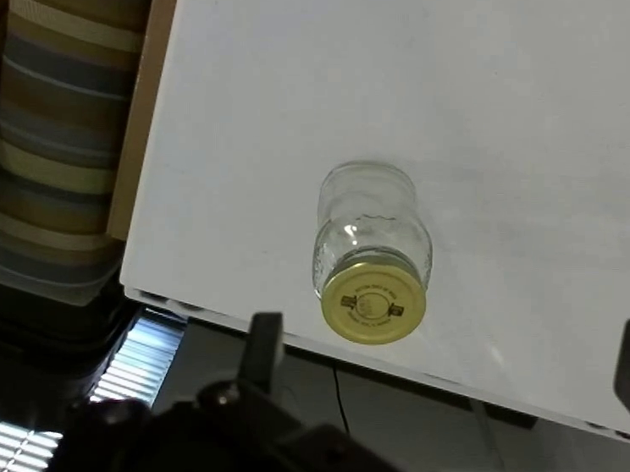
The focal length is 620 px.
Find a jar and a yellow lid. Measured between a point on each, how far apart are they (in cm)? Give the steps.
Jar: pixel (373, 240), depth ~ 39.2 cm
Yellow lid: pixel (373, 293), depth ~ 38.3 cm
Difference across the image ~ 3.3 cm
Depth difference = 39.2 - 38.3 = 0.9 cm
Straight-line distance = sqrt(difference across the image**2 + depth difference**2) = sqrt(3.3**2 + 0.9**2) = 3.4 cm
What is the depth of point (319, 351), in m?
0.625
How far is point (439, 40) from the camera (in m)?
0.483
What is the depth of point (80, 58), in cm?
53.6
